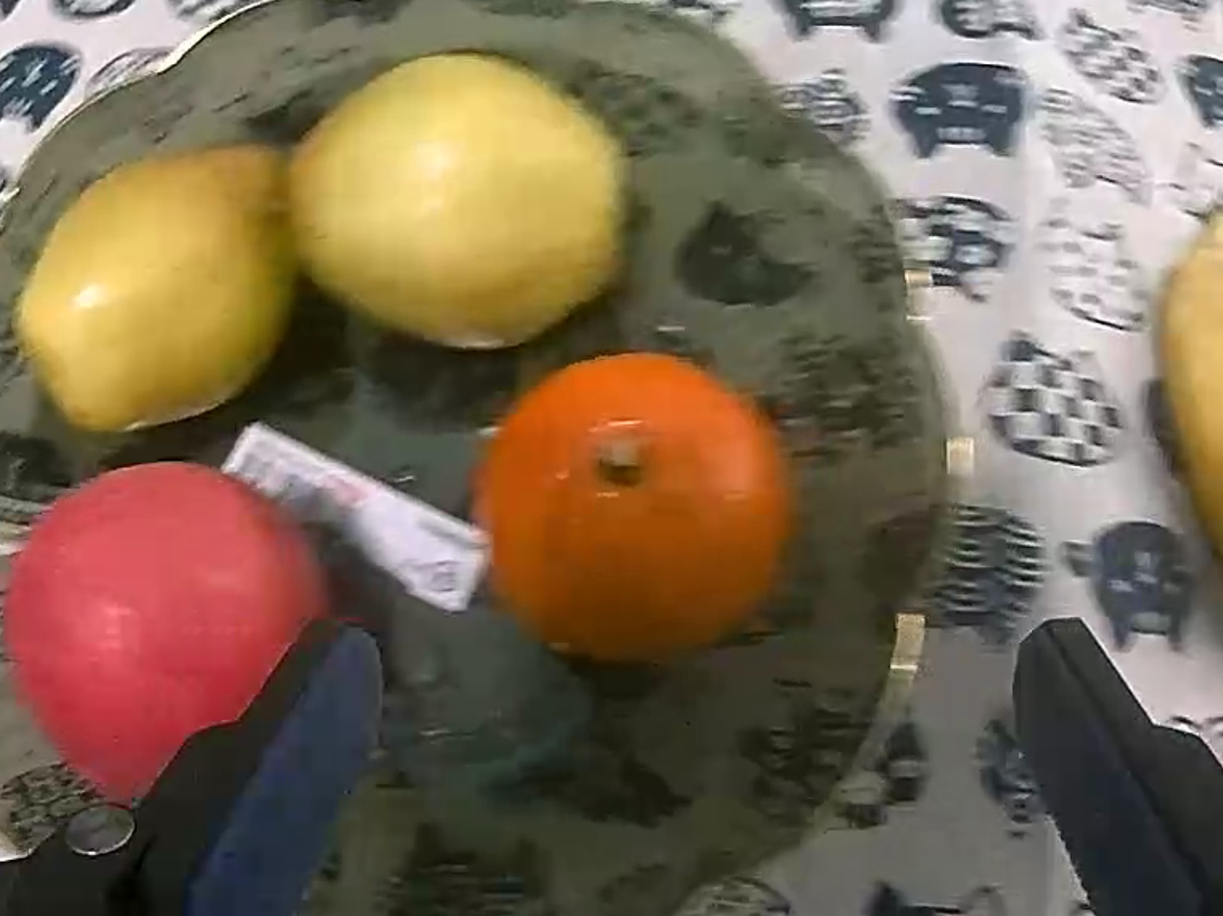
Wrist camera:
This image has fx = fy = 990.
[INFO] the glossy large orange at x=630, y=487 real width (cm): 6.0
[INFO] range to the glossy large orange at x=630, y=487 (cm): 18.2
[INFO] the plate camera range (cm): 20.7
